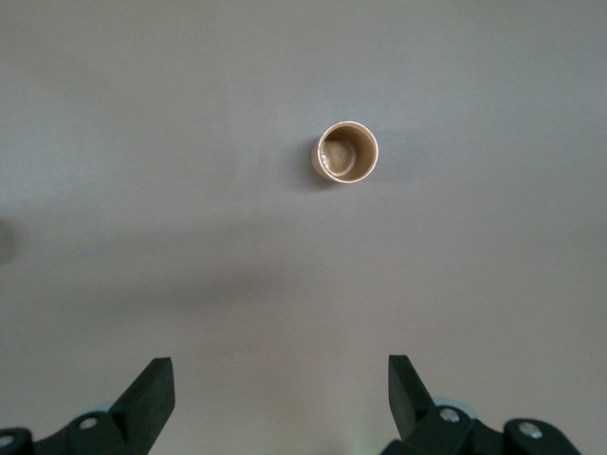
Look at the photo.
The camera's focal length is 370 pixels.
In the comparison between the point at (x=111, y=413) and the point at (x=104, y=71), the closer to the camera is the point at (x=111, y=413).
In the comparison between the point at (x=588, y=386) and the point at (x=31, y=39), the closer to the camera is the point at (x=31, y=39).
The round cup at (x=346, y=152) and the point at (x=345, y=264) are 191 mm apart.
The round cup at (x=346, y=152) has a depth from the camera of 599 mm.
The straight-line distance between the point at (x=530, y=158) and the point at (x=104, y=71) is 708 mm.
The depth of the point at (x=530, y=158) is 615 mm.
